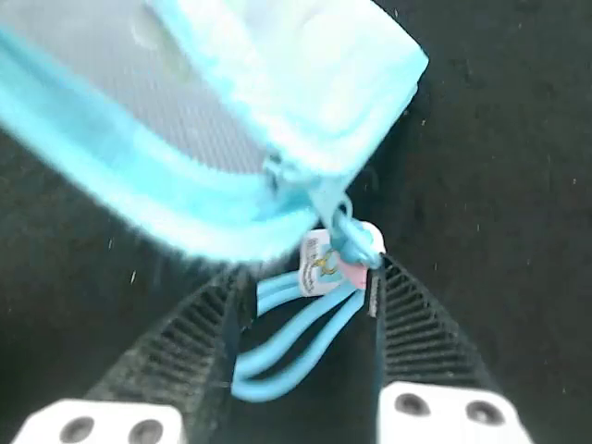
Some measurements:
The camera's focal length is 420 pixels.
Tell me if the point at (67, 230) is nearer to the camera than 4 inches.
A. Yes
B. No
B
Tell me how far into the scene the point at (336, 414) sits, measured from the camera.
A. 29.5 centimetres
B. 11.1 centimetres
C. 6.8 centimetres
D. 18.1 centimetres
D
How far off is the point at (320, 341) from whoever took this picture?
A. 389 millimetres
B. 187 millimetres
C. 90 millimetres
B
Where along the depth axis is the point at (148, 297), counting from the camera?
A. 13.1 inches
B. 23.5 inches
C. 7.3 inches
C
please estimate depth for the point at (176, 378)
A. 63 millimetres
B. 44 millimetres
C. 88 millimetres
C
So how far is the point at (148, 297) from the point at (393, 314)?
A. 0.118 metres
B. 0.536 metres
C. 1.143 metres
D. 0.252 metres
A
